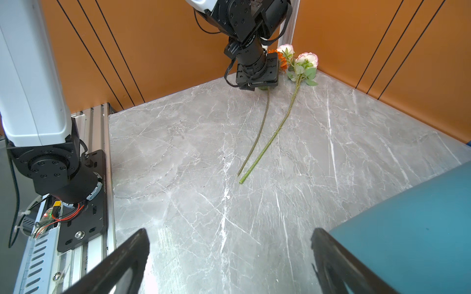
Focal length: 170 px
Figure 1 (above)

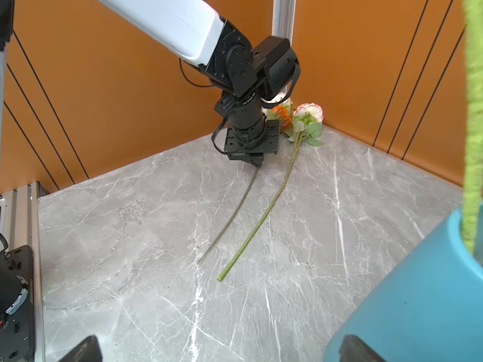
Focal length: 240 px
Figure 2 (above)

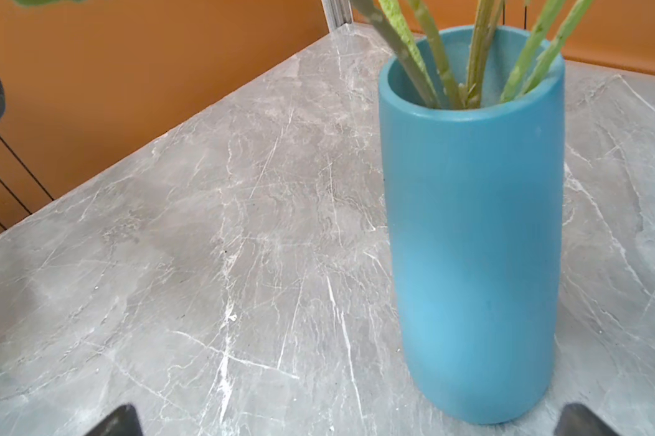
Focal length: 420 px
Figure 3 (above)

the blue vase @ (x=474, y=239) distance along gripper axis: 82 millimetres
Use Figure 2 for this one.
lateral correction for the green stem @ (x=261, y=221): Right
